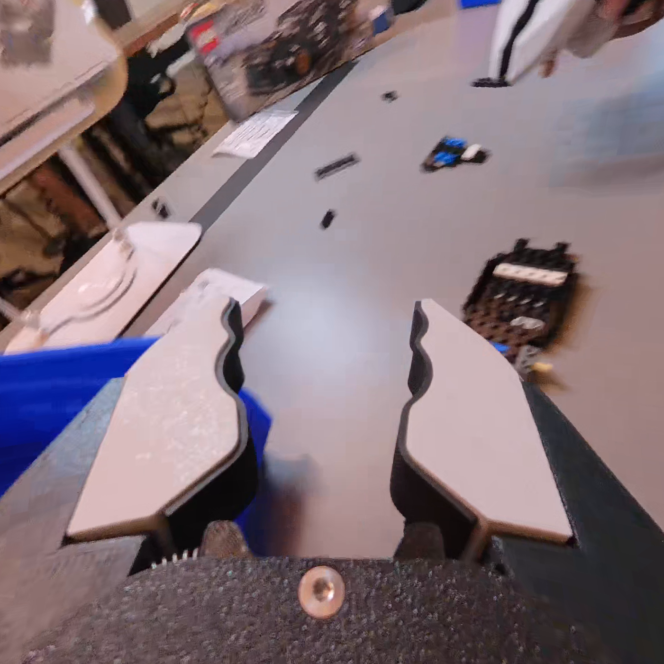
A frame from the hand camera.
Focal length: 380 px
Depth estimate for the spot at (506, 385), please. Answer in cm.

9.0 centimetres.

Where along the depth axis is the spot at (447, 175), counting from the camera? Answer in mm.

Depth: 350 millimetres.

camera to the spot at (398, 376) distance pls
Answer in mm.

Roughly 243 millimetres.

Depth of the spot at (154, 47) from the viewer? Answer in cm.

It's 166.9 centimetres away.

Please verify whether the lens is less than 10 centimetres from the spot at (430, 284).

nope

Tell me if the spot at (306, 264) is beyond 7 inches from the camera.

yep

